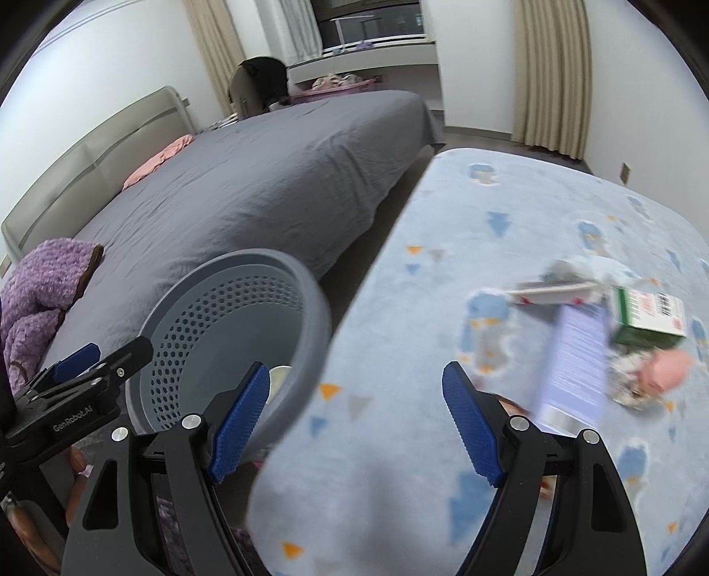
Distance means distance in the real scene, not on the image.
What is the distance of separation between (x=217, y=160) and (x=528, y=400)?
960 mm

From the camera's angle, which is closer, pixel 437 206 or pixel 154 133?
pixel 437 206

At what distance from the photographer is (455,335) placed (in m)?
0.218

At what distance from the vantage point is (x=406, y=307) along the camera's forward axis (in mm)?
246

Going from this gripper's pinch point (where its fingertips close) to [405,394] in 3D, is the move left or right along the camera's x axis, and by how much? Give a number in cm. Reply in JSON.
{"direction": "right", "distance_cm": 3.6}

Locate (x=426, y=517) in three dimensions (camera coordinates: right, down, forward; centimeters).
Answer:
(4.7, 14.2, 13.4)

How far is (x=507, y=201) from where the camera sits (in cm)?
32.3

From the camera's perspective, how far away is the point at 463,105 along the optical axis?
1.461m

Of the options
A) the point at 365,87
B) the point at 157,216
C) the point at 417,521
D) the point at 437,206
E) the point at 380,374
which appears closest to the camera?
the point at 417,521

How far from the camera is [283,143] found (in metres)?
0.617

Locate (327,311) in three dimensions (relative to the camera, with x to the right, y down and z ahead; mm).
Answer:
(-27, 8, 256)

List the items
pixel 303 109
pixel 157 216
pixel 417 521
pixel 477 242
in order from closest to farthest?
pixel 417 521
pixel 477 242
pixel 157 216
pixel 303 109

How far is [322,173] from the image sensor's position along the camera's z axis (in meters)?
0.562

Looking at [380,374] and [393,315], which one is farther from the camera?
[393,315]

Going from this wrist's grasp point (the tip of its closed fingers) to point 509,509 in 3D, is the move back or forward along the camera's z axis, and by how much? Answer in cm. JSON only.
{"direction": "back", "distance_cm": 8.9}

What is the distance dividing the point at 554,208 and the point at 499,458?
0.388m

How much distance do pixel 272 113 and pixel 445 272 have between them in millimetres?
1484

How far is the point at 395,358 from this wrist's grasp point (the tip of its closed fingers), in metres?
0.092

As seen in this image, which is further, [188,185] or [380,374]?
[188,185]

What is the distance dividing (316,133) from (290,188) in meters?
0.245

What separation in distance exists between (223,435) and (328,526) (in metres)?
0.137

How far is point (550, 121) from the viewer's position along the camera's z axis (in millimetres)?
1113

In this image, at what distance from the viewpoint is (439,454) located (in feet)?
0.530

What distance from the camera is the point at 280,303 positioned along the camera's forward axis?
1.214 ft

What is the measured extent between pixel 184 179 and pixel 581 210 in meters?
1.021

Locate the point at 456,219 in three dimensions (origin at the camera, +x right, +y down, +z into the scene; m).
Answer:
(0.125, -0.103, 0.313)

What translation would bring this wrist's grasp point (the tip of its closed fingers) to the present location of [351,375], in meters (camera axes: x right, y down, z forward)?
(-0.005, 0.022, 0.085)
